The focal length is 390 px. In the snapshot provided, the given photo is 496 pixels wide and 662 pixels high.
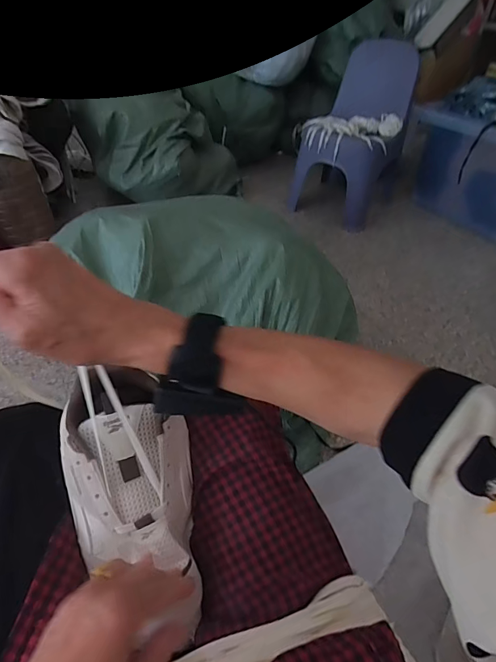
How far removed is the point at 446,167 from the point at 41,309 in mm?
1707

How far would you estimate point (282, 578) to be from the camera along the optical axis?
0.340 metres

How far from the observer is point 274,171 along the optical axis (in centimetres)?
197.8

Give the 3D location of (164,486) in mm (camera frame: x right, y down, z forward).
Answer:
(-75, 140, 354)

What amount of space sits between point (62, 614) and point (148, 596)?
53mm

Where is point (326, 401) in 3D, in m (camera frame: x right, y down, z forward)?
(0.051, 0.046, 0.257)

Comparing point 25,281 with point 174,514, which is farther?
point 174,514

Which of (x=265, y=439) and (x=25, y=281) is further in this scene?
(x=265, y=439)

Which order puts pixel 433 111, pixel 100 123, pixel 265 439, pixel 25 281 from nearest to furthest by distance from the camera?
pixel 25 281 → pixel 265 439 → pixel 100 123 → pixel 433 111

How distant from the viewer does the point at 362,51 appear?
1.513m

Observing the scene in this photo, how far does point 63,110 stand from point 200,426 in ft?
4.549

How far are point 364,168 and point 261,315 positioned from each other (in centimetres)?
93.5

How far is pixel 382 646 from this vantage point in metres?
0.271

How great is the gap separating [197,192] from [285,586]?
4.922 feet

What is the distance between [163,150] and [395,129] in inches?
33.53

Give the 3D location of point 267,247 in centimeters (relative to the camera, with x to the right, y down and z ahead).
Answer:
(4.4, -18.9, 88.9)

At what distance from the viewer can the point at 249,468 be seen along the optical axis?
38.9 centimetres

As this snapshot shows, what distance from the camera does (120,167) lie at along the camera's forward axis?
1403 millimetres

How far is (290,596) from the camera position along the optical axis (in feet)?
1.084

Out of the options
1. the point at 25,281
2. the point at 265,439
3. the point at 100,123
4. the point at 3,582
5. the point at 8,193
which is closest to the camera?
the point at 25,281

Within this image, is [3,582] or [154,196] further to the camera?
[154,196]

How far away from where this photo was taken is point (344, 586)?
357 millimetres

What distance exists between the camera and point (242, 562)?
352 mm
